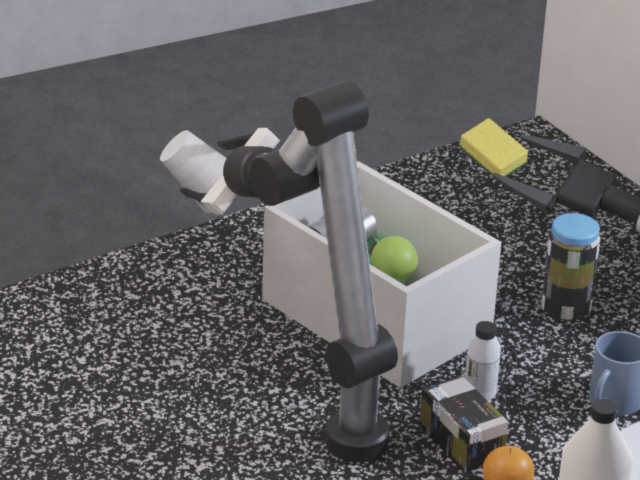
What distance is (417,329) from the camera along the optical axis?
313.1 centimetres

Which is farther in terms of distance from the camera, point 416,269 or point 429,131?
point 429,131

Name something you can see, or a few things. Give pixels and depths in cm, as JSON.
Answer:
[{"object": "jar", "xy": [571, 266], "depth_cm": 325.9}, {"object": "mug", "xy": [617, 371], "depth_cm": 308.6}]

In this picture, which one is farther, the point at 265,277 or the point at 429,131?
the point at 429,131

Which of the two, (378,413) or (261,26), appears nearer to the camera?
(378,413)

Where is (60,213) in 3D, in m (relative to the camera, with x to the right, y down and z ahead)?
(-0.563, -0.057, 4.675)

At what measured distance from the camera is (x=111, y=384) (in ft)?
10.33

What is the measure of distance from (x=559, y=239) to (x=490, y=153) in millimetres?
225

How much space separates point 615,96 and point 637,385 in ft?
2.30

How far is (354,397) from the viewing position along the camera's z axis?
9.761 ft

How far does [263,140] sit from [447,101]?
7.088 feet

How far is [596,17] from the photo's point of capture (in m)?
3.62

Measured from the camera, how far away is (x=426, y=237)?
10.808 feet

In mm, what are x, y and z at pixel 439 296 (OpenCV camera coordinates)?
(174, 82, 3134)

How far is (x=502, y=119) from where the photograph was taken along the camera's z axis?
507.6 centimetres

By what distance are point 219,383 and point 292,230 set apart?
25.5 cm

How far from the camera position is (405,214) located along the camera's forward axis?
3.31 meters

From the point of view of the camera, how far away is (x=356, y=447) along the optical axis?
9.838ft
